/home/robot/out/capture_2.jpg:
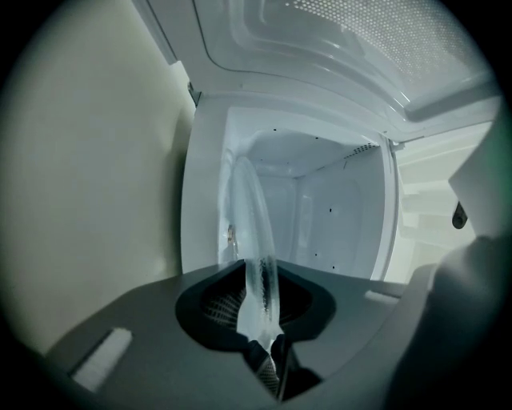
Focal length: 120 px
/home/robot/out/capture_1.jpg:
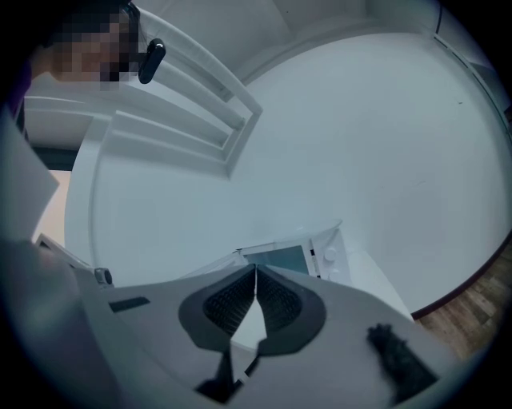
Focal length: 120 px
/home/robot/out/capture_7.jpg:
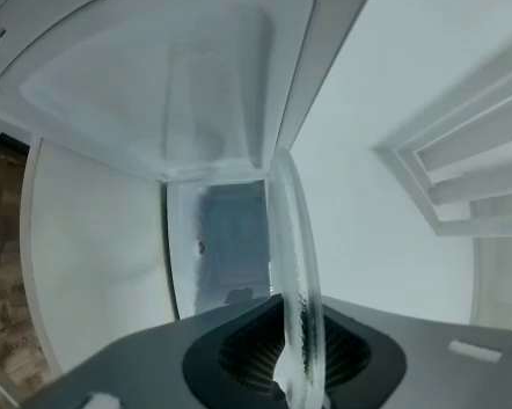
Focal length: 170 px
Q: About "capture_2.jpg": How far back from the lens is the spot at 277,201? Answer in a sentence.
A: The camera depth at the spot at 277,201 is 343 mm.
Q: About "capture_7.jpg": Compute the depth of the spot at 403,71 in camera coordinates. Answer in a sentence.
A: The camera depth at the spot at 403,71 is 287 mm.
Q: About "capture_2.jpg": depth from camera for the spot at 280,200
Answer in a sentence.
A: The range from the camera to the spot at 280,200 is 343 mm.
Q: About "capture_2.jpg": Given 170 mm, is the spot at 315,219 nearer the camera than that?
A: no
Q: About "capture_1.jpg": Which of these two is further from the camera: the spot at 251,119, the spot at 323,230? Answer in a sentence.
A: Looking at the spot at 251,119 and the spot at 323,230, the one further back is the spot at 251,119.
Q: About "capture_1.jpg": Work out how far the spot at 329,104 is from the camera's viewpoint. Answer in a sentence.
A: The z-distance from the camera to the spot at 329,104 is 613 mm.
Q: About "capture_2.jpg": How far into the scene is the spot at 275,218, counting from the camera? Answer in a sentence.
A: The picture puts the spot at 275,218 at a depth of 343 mm.
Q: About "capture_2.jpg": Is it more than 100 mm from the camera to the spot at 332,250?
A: yes
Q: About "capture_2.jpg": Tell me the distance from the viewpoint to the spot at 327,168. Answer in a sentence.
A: Seen from the camera, the spot at 327,168 lies at a depth of 204 mm.
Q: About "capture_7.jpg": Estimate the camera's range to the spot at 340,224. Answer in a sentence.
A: The distance between the lens and the spot at 340,224 is 696 mm.
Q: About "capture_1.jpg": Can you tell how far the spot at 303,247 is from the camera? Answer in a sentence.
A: Seen from the camera, the spot at 303,247 lies at a depth of 398 mm.
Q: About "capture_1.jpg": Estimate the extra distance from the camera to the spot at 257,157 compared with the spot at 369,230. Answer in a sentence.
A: Along the optical axis, the spot at 257,157 is offset behind the spot at 369,230 by 370 mm.
